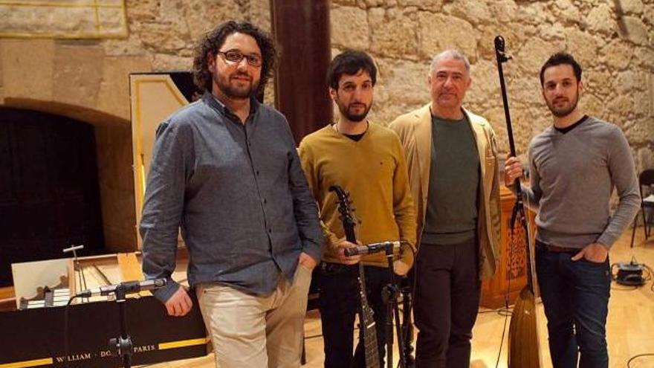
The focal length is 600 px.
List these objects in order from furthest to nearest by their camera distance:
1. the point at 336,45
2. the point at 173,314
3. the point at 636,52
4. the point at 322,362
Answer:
the point at 636,52
the point at 336,45
the point at 322,362
the point at 173,314

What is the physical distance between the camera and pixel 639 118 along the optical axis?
6383 millimetres

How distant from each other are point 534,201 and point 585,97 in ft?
11.9

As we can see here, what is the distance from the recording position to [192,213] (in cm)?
178

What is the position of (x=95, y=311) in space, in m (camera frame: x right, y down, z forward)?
(-0.82, 0.45, 2.15)

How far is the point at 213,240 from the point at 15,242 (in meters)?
2.34

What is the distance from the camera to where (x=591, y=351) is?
234cm

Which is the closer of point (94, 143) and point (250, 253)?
point (250, 253)

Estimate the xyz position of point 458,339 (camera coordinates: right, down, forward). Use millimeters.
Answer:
(541, 641, 2490)

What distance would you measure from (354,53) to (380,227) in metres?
0.63

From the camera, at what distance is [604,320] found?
7.70 feet

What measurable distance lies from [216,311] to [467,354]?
4.04 feet

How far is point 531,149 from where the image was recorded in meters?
2.55

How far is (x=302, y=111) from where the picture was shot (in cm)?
326

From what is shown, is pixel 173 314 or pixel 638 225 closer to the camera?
pixel 173 314

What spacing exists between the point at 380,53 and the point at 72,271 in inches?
103

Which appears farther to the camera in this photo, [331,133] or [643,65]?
[643,65]

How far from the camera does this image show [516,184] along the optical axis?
2494 mm

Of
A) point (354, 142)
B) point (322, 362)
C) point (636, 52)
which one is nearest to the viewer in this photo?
point (354, 142)

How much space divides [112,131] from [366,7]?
1908mm

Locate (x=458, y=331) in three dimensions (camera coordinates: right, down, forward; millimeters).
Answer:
(541, 604, 2477)

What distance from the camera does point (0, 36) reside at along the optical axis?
2.97 m

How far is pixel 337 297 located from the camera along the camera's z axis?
2.17 m
